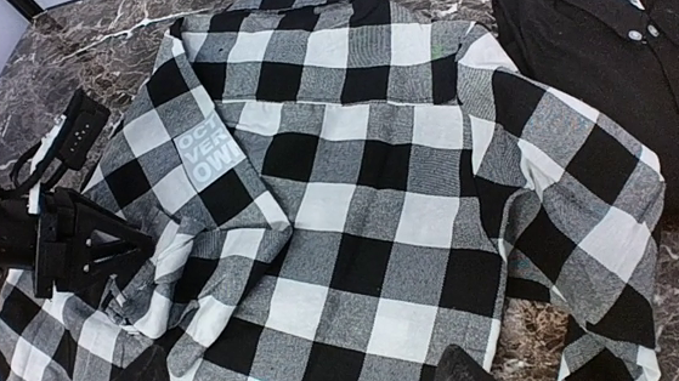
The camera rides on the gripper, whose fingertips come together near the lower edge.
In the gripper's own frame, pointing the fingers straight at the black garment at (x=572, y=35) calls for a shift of 8.4 inches to the right and 2.3 inches up.
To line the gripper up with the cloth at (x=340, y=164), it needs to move 1.2 inches to the right.
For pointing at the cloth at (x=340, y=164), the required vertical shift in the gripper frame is down.
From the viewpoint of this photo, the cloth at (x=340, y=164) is 12.7 inches away.
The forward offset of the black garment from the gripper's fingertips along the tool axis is 8.9 inches.
